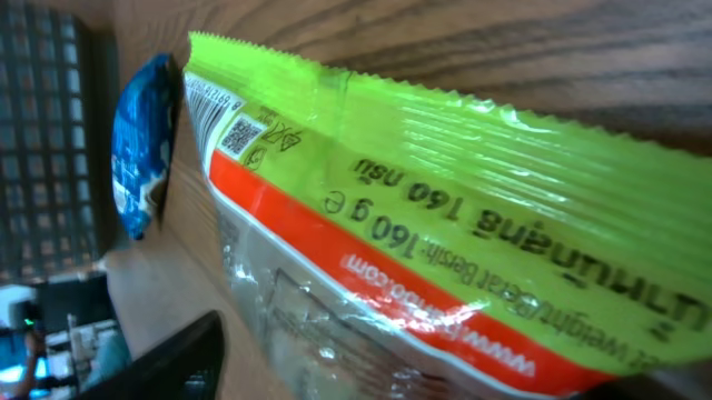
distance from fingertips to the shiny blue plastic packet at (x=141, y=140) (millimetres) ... 287
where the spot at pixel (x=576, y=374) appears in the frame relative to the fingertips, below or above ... below
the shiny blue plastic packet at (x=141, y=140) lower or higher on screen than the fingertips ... higher
